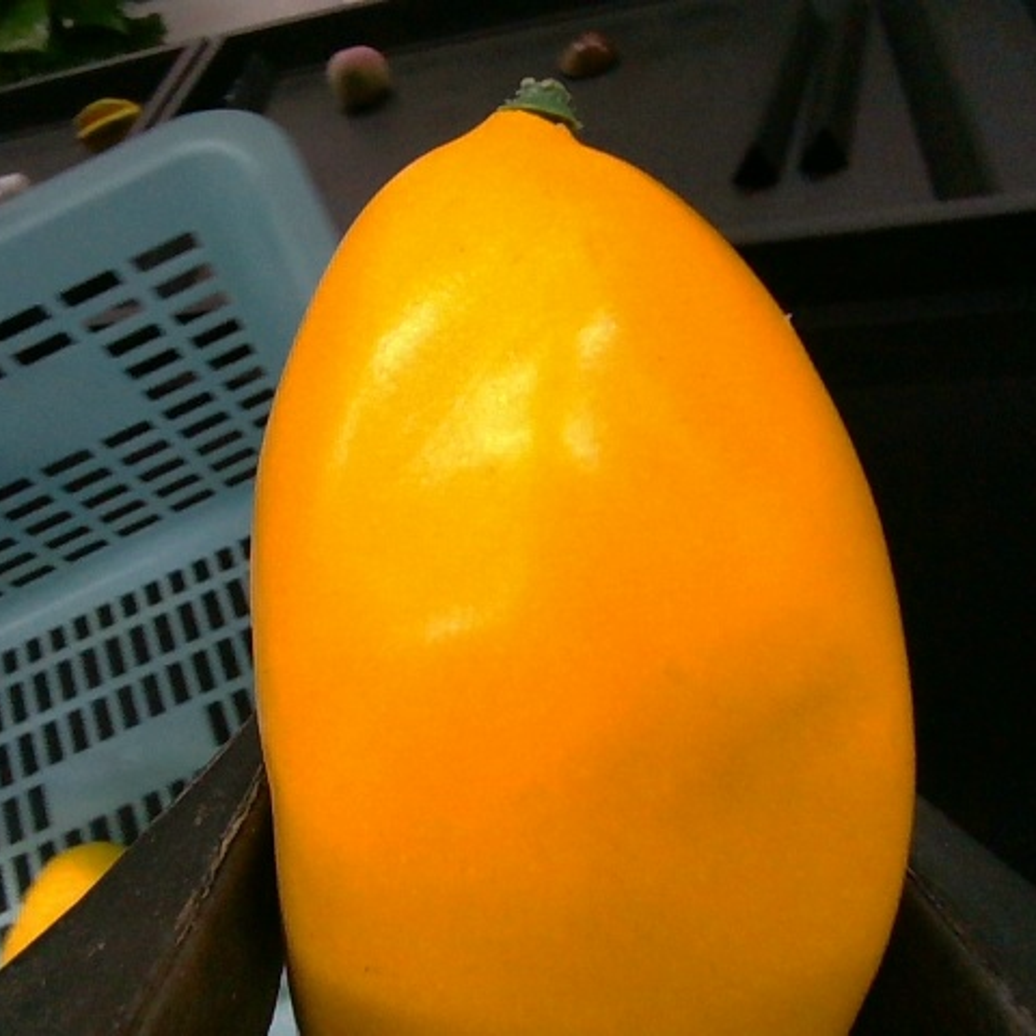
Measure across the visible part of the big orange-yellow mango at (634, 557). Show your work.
Physical size ≈ 5.1 cm
Endpoints: (253, 557), (888, 557)
Size in the image = 888 − 253 = 635 px
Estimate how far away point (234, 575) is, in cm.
42.8
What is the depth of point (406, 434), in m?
0.063
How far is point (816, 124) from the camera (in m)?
0.882
